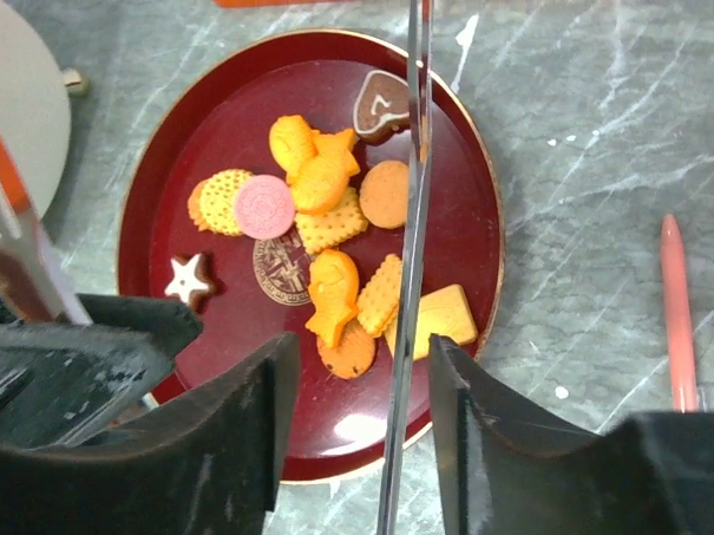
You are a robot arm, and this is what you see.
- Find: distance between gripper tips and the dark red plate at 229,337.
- Distance is 26 centimetres.
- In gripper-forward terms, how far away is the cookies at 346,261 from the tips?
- About 14 centimetres.
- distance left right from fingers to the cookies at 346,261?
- My estimate is 2 centimetres left.
